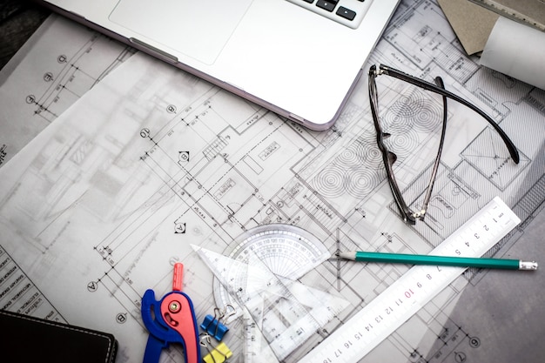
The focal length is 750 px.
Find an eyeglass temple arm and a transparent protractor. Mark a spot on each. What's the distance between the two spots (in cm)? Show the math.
Eyeglass temple arm: pixel (438, 157), depth: about 64.5 cm
Transparent protractor: pixel (272, 254), depth: about 62.8 cm
Gap across the image: about 16.4 cm
Depth gap = 64.5 - 62.8 = 1.7 cm
Distance = sqrt(gap across the image^2 + depth gap^2) = sqrt(16.4^2 + 1.7^2) = 16.5 cm
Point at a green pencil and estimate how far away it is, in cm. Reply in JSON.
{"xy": [438, 259], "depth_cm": 61.6}
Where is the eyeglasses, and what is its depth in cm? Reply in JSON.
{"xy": [392, 157], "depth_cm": 64.5}
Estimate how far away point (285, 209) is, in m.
0.64
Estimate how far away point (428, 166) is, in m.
0.65
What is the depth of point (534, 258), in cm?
62.3
